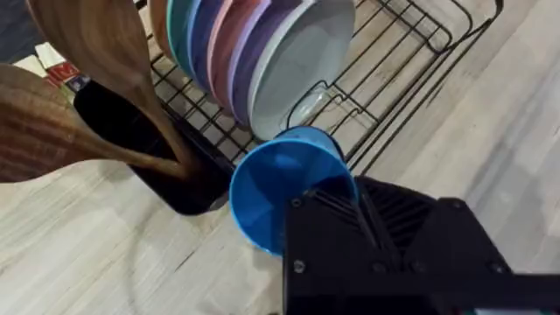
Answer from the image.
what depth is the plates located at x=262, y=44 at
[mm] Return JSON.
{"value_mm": 272}

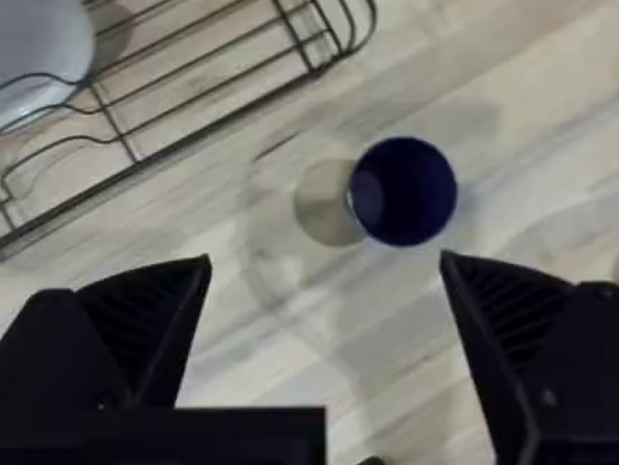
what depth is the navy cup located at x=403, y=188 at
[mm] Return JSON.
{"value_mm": 420}

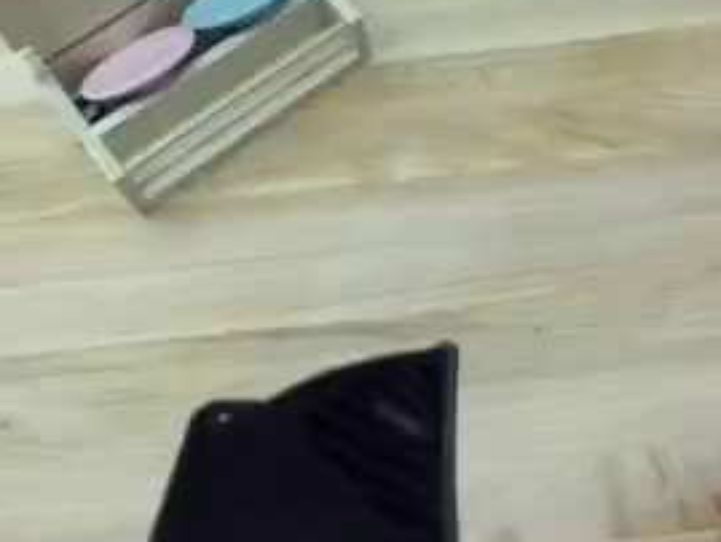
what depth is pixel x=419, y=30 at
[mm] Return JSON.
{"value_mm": 658}

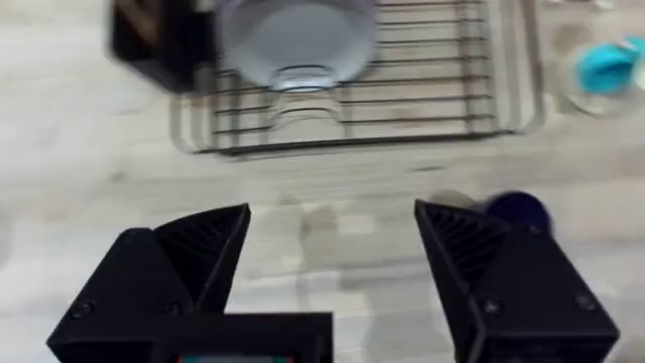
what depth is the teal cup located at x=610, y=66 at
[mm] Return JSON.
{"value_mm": 441}

